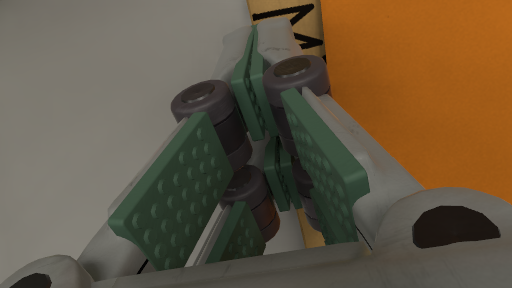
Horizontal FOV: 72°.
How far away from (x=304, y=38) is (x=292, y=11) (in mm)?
12

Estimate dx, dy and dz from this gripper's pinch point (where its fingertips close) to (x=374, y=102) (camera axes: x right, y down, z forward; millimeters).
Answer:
(40, -2, 10)

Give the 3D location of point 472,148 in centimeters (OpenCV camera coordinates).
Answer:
(8.2, 0.2, 13.4)

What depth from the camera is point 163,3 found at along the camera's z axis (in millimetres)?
164

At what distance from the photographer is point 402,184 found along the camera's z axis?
52mm

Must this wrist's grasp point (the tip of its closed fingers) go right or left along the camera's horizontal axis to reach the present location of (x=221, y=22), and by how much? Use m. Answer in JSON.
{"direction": "left", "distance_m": 0.022}

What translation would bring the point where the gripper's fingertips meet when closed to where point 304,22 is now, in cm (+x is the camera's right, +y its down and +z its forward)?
(1.4, -3.6, 1.9)

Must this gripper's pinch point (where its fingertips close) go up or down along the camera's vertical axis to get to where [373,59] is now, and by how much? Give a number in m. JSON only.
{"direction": "up", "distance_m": 0.018}

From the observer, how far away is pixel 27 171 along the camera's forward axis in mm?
187

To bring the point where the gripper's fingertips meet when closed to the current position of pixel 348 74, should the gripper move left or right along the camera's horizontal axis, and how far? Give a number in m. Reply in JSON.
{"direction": "right", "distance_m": 0.030}

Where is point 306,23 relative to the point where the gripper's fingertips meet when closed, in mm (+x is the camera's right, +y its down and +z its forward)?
(15, -36, 19)

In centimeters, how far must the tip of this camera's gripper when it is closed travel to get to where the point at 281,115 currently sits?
4.4

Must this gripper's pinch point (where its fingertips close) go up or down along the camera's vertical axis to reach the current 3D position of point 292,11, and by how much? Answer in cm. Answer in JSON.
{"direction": "up", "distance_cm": 4.1}

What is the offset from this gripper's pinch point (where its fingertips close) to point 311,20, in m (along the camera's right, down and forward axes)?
(0.017, -0.037, 0.019)

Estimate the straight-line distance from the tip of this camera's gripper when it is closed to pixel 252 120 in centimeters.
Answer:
3.3

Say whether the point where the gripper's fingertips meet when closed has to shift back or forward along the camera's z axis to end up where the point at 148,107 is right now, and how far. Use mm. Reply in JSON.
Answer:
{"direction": "forward", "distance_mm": 42}

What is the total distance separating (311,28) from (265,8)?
22 millimetres

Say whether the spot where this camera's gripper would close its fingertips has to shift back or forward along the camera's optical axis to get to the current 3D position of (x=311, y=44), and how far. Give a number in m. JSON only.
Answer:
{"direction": "forward", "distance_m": 0.020}

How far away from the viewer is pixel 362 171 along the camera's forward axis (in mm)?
51
